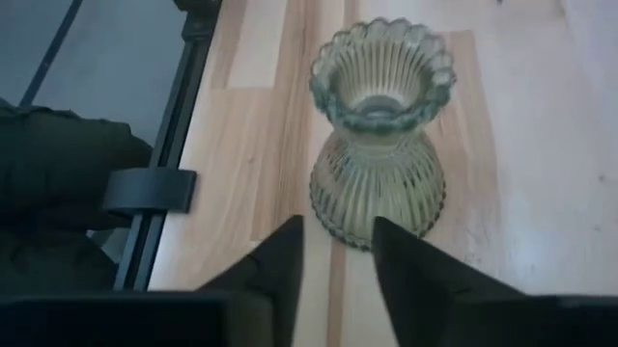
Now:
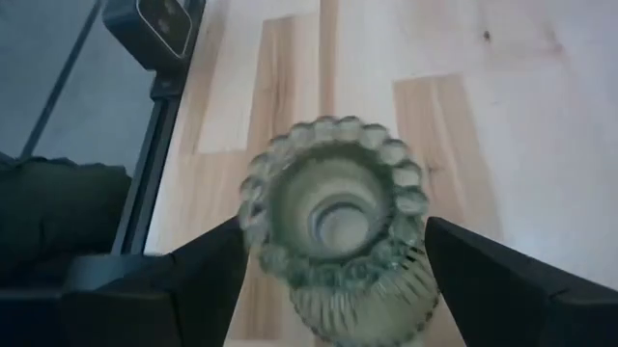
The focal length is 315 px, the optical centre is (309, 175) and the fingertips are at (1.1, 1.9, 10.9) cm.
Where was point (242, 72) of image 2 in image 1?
[271, 14]
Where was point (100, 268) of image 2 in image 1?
[137, 180]
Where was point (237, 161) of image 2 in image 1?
[264, 98]
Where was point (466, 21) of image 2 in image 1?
out of view
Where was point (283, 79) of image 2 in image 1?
[309, 25]
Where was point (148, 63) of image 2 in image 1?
[181, 3]
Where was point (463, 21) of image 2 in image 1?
out of view
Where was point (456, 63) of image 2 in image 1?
[469, 20]
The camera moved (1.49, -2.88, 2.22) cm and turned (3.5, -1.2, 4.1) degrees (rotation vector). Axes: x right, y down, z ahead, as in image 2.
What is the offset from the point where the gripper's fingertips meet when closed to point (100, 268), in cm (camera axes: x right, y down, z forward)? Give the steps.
Match in image 1: (137, 180)
Lens distortion: small
With the camera's turn undone = (137, 180) rotated by (-3.5, 1.2, -4.1) degrees = (146, 211)
Parallax in y = 211 - 268 = -57 px
Pixels from centre = 211 - 175 = 36 px
Depth = (focal length * move down - pixels from centre * move ahead) / parallax = (315 * (-2.88) - 36 * 2.22) / (-57) = (-907.2 - 79.92) / (-57) = -987.12 / (-57) = 17.3 cm
Right of the camera ~ -11.6 cm
Down from the camera ~ 5.2 cm
Offset = (right, down, depth) - fingertips = (-11.6, 5.2, 17.3) - (1.1, 1.9, 10.9) = (-12.7, 3.3, 6.4) cm
Between the fingers? no
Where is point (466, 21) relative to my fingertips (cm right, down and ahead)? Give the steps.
Match in image 1: out of view, so can't triangulate
Depth ~ 19.0 cm
Right of the camera ~ 9.6 cm
Down from the camera ~ -9.4 cm
Offset = (right, down, depth) - fingertips = (9.6, -9.4, 19.0) - (1.1, 1.9, 10.9) = (8.5, -11.3, 8.1) cm
Between the fingers? no
